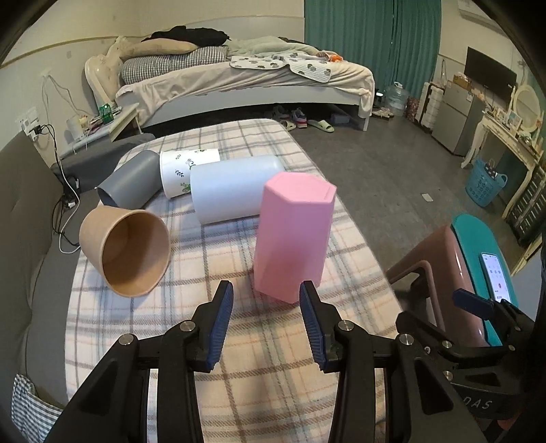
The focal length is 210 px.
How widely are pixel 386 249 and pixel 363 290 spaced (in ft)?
2.508

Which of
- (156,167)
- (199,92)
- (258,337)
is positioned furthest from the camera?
(199,92)

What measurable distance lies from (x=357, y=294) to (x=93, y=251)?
0.844 ft

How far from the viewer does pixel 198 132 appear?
0.439 meters

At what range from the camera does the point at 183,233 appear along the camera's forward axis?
0.246m

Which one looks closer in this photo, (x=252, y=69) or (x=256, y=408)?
(x=256, y=408)

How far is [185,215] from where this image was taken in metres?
0.266

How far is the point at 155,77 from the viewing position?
39.56 inches

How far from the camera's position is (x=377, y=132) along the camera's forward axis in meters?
1.588

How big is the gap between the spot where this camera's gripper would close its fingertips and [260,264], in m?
0.038

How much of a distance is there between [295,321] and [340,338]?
114mm

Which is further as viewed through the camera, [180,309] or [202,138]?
[202,138]

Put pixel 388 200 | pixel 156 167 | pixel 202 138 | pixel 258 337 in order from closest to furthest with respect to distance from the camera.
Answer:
1. pixel 258 337
2. pixel 156 167
3. pixel 202 138
4. pixel 388 200

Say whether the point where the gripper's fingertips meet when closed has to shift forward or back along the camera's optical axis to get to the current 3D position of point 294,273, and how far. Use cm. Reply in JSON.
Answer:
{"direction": "forward", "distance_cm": 2.4}

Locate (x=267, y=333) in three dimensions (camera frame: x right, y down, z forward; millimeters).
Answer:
(1, 89, 172)

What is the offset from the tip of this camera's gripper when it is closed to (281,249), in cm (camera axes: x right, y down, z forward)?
(1.1, -2.3, 1.4)

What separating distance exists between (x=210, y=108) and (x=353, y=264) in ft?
4.715

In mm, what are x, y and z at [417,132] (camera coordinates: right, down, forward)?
(1764, -1177, 1754)

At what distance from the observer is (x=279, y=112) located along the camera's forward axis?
1533 mm

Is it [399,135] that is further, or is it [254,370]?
[399,135]

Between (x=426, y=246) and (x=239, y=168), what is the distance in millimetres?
423

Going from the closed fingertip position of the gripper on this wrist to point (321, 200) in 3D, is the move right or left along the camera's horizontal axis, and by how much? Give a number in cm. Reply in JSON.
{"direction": "right", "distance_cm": 3.6}

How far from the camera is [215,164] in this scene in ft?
0.701

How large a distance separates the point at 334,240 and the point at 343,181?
0.988m

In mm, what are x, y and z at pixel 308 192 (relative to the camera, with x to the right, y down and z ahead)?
(29, -27, 137)

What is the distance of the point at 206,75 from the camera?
3.475ft

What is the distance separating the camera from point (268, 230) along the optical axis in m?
0.144
